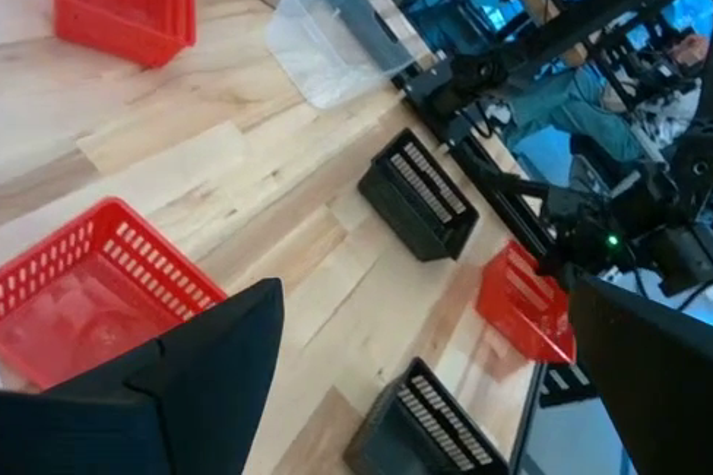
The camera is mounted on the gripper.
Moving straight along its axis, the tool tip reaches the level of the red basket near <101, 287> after 0.205 m.
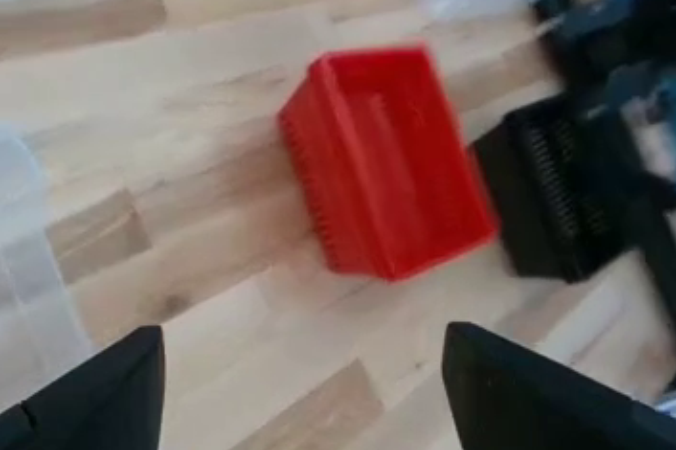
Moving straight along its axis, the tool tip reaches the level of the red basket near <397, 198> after 0.381 m.
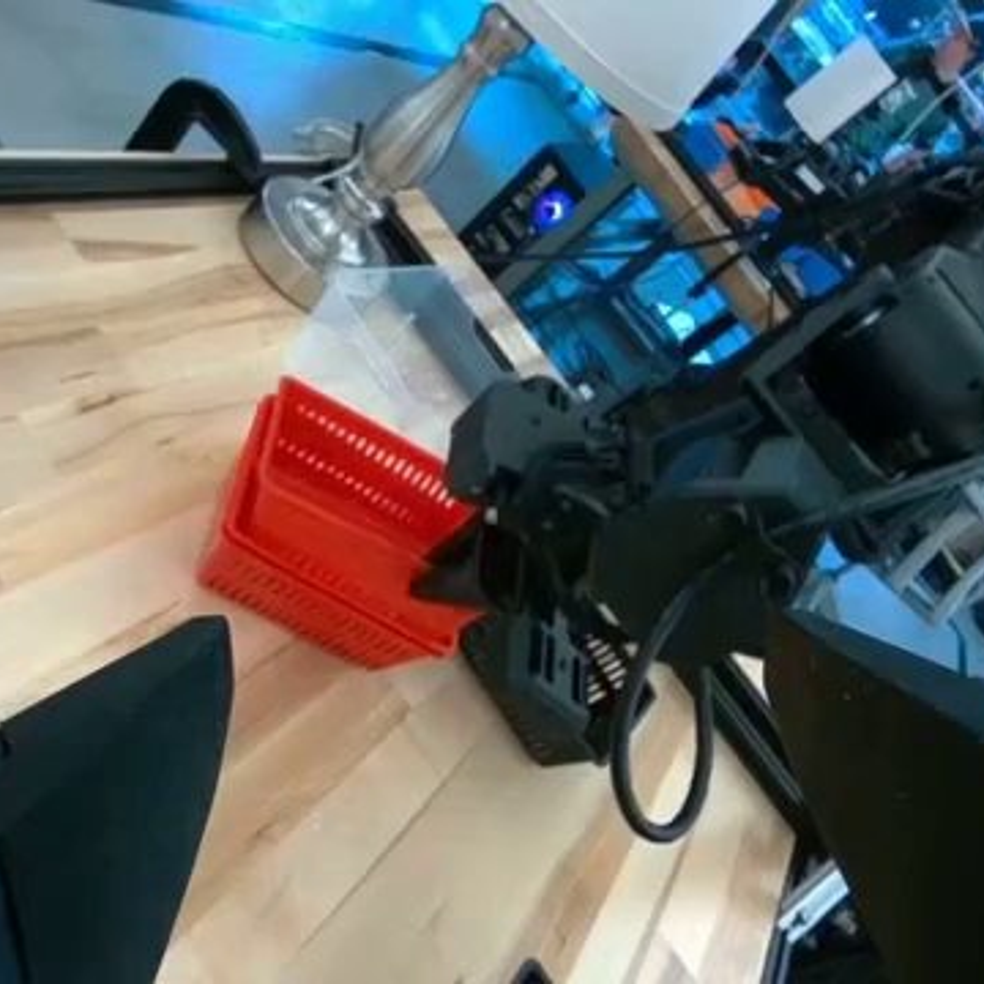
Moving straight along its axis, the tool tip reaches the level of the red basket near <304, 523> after 0.345 m.
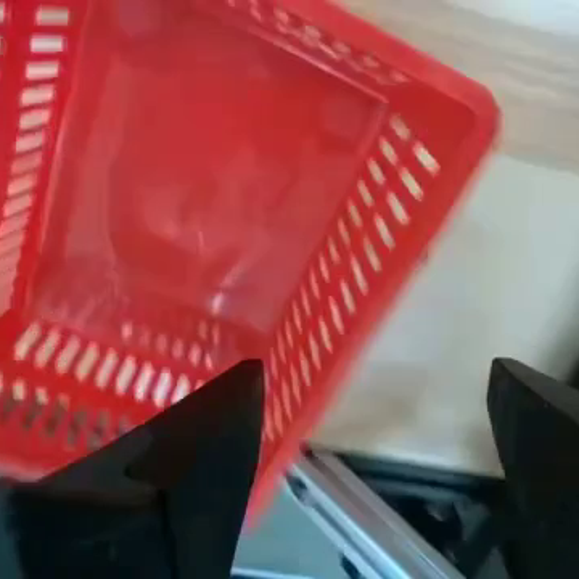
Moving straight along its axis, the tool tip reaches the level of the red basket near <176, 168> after 0.083 m.
